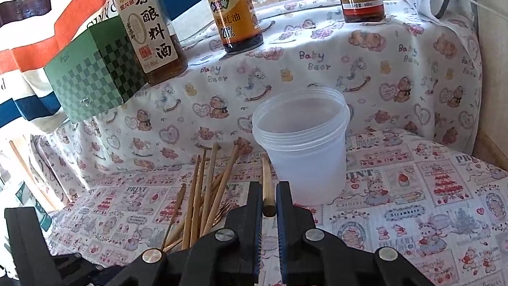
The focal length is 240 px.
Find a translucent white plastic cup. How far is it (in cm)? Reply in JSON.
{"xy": [301, 145], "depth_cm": 19.9}
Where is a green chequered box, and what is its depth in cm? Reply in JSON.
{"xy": [95, 68], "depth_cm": 27.9}
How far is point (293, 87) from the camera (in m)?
0.308
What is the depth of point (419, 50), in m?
0.248
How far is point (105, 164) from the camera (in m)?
0.417
